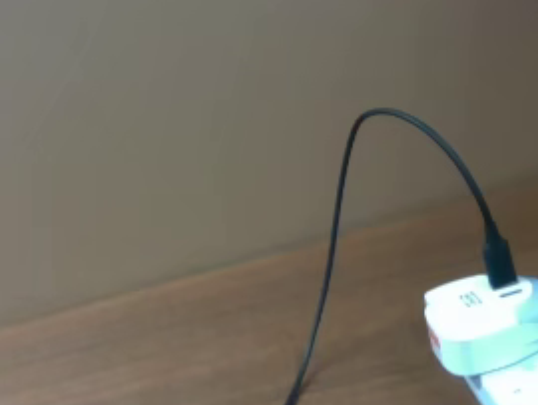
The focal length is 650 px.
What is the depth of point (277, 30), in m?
0.547
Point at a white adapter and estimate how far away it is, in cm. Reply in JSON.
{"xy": [489, 316], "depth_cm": 33.7}
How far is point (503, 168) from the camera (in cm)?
60.1
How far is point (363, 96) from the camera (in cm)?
57.1
